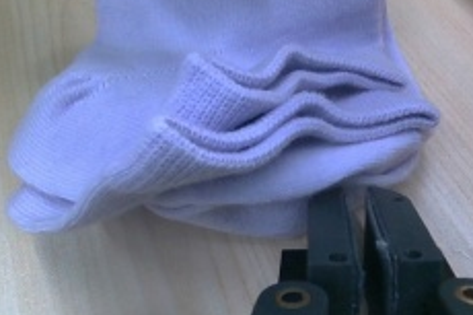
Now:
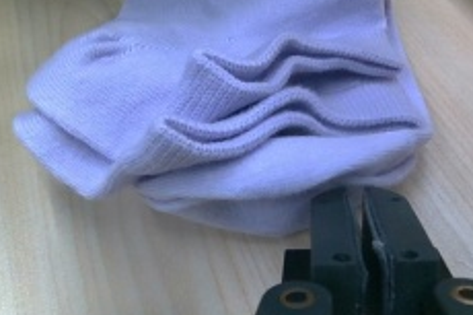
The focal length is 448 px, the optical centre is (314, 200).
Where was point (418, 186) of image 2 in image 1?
[419, 180]
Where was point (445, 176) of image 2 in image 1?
[442, 167]
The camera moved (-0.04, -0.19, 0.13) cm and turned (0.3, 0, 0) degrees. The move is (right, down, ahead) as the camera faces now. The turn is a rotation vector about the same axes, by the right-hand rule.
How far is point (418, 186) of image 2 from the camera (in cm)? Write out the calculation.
Match in image 1: (419, 180)
Lens distortion: small
Corrected for the turn = (419, 180) rotated by (-0.3, 0, 0) degrees = (419, 182)
Disparity in y = 182 − 186 = -4 px, too small to triangulate
Estimated depth ≈ 12.3 cm
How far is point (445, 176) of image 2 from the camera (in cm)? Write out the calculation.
Match in image 1: (442, 167)
Lens distortion: small
Corrected for the turn = (442, 167) rotated by (-0.3, 0, 0) degrees = (442, 169)
Disparity in y = 169 − 176 = -7 px, too small to triangulate
Estimated depth ≈ 12.4 cm
